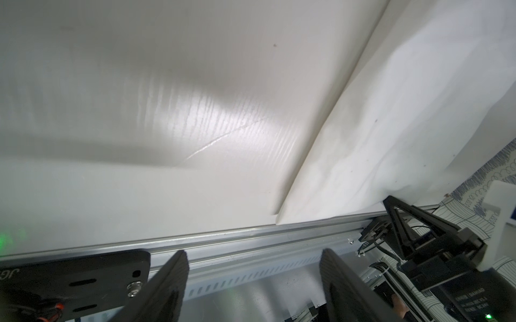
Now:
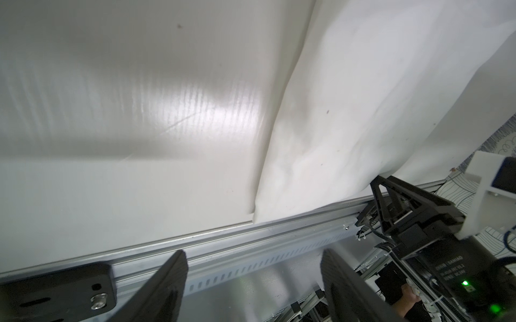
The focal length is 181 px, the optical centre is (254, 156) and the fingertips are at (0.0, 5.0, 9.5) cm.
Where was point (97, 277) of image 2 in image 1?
[140, 264]
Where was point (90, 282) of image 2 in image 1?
[133, 267]
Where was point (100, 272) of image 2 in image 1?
[143, 258]
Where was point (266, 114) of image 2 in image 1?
[311, 123]
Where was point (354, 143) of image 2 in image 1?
[382, 155]
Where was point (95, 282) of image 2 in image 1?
[136, 269]
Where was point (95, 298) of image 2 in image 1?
[131, 286]
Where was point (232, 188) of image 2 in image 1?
[268, 187]
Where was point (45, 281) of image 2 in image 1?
[95, 262]
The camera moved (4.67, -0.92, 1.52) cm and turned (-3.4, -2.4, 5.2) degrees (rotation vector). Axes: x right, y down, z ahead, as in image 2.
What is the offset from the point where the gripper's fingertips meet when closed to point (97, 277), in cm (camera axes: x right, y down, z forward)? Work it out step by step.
Match in image 1: (140, 264)
Lens distortion: small
With the camera's turn undone = (140, 264) rotated by (3.4, 2.4, -5.2) degrees = (163, 256)
Parallax in x = 163 − 97 = 66 px
Pixels from centre = 163 − 254 = -91 px
Depth = (focal length × move right − pixels from centre × move ahead) / parallax = (181 × 4.67 − (-91) × 1.52) / 66 = (845.27 − (-138.32)) / 66 = 983.59 / 66 = 14.9 cm
Right of the camera ≈ -12.9 cm
Down from the camera ≈ 9.4 cm
Offset = (right, down, depth) − fingertips = (-12.9, 9.4, 14.9) − (0.0, 5.0, 9.5) = (-12.9, 4.4, 5.4) cm
Is that point where the fingertips would close? no
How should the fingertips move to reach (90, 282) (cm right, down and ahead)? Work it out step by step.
Match in image 1: (133, 267)
Lens distortion: small
With the camera's turn undone = (133, 267) rotated by (3.4, 2.4, -5.2) degrees = (157, 260)
Parallax in x = 157 − 90 = 67 px
Pixels from centre = 157 − 254 = -97 px
Depth = (focal length × move right − pixels from centre × move ahead) / parallax = (181 × 4.67 − (-97) × 1.52) / 67 = (845.27 − (-147.44)) / 67 = 992.71 / 67 = 14.8 cm
Right of the camera ≈ -13.4 cm
Down from the camera ≈ 9.7 cm
Offset = (right, down, depth) − fingertips = (-13.4, 9.7, 14.8) − (0.0, 5.0, 9.5) = (-13.4, 4.7, 5.3) cm
Is that point where the fingertips would close? no
